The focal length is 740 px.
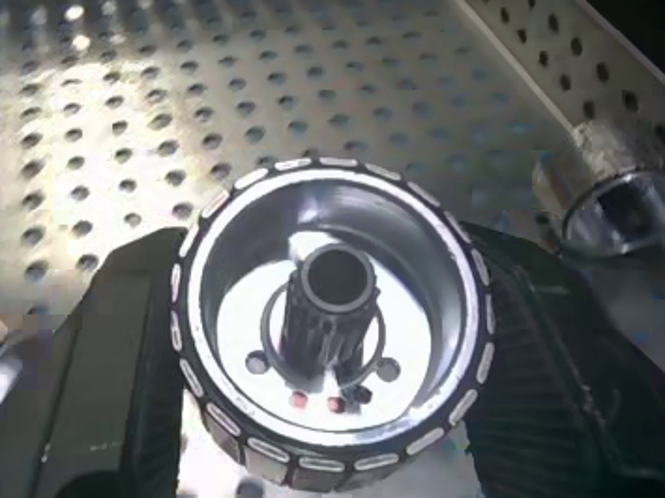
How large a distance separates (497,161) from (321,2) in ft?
0.38

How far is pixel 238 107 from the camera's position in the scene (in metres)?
0.27

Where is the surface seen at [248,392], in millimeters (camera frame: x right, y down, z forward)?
(-10, 16, 85)

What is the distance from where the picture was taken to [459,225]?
9.2 cm

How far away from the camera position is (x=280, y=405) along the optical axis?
85 mm

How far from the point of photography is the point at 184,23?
0.30 meters

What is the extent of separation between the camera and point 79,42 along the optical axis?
0.29 m

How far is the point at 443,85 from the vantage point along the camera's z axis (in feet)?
0.94

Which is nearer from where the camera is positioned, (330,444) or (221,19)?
(330,444)

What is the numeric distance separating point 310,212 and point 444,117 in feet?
0.62

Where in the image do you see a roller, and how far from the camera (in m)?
(334, 315), 0.078 m

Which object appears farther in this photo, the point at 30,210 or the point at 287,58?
the point at 287,58

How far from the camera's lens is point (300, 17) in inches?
12.24

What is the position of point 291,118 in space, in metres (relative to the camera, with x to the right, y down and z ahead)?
(-0.016, -0.048, 0.268)

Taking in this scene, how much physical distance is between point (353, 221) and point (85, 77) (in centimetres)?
21.5

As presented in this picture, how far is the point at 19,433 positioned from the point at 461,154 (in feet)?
0.70

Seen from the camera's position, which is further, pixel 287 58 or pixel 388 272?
pixel 287 58

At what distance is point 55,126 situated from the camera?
0.26 m
